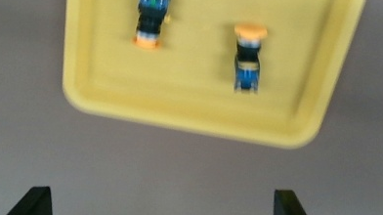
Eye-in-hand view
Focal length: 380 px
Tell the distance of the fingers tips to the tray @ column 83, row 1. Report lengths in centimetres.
33.9 cm

